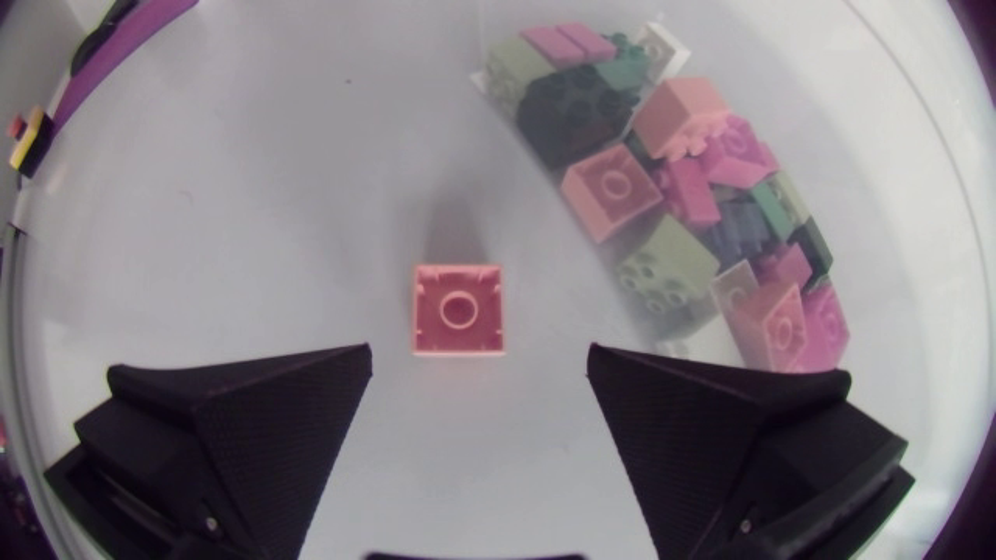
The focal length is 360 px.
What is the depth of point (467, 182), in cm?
16.1
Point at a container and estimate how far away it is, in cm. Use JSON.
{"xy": [358, 171], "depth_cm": 16.0}
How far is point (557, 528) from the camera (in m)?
0.115
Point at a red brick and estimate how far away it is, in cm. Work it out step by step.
Pixel: (458, 310)
Edge pixels: (413, 309), (501, 309)
Span in pixels = 501 − 413 = 88 px
Real span ≈ 3.1 cm
Distance from the camera = focal length × real span / span in pixels = 360 × 3.1 / 88 = 12.7 cm
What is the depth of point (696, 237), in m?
0.126
